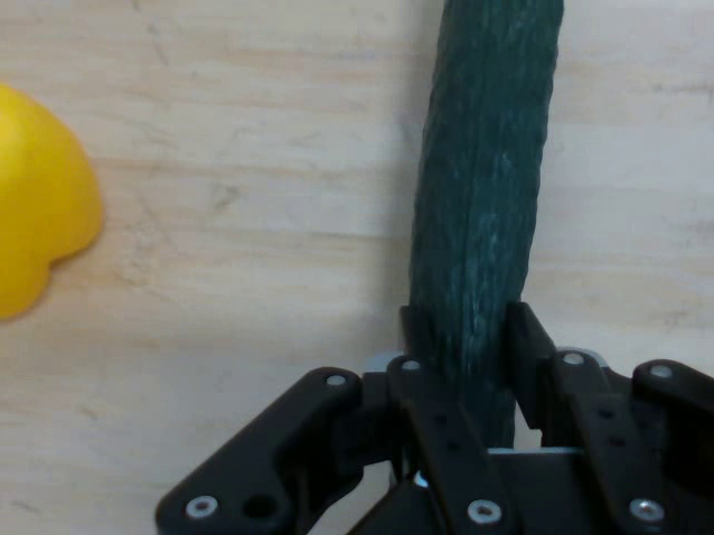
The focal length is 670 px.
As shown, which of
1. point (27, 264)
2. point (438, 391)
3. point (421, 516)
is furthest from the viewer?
point (27, 264)

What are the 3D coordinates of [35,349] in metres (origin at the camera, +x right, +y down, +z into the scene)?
(-0.116, 0.030, 0.246)

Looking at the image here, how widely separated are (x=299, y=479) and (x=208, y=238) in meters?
0.14

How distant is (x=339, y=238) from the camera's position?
24.8cm

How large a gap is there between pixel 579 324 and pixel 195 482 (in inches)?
6.39

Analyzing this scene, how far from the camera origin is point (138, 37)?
27.3cm

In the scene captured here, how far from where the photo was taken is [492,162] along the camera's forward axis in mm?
192

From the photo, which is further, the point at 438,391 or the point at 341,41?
the point at 341,41

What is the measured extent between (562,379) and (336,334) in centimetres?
11.2

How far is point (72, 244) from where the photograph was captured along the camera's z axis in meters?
0.24

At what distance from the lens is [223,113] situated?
0.26 m

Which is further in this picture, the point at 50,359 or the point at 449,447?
the point at 50,359

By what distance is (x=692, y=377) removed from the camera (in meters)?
0.14

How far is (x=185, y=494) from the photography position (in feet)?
0.35

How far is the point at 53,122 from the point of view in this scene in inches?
8.38

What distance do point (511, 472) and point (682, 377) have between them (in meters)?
0.05

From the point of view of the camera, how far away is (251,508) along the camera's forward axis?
0.11 m

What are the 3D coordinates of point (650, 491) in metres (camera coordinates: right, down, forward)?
(0.042, 0.032, 0.097)

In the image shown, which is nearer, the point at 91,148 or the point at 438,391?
the point at 438,391

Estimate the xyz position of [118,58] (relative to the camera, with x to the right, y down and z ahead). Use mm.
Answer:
(-95, -83, 271)

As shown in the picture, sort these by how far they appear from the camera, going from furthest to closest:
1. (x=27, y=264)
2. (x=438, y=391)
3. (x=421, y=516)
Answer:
(x=27, y=264)
(x=438, y=391)
(x=421, y=516)

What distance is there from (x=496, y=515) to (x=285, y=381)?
0.497 feet

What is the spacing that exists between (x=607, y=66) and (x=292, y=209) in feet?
0.42
